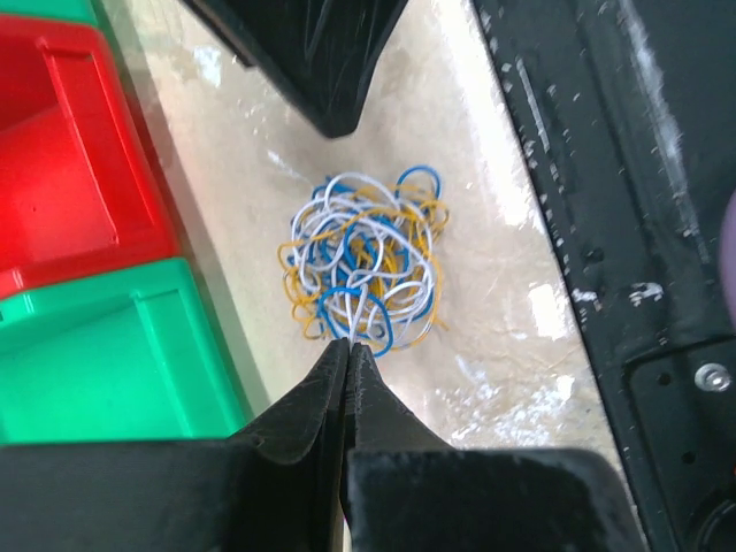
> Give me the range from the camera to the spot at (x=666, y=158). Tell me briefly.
From the lens, the spot at (x=666, y=158) is about 8.3 inches away.
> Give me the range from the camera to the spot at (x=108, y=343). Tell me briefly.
From the lens, the spot at (x=108, y=343) is about 10.2 inches away.
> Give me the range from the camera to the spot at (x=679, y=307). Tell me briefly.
From the lens, the spot at (x=679, y=307) is about 8.5 inches away.
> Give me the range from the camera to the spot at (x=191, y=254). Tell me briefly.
From the lens, the spot at (x=191, y=254) is about 9.8 inches away.
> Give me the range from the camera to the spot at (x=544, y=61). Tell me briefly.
From the lens, the spot at (x=544, y=61) is about 8.5 inches away.
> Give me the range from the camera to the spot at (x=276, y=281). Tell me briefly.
From the lens, the spot at (x=276, y=281) is about 9.6 inches away.
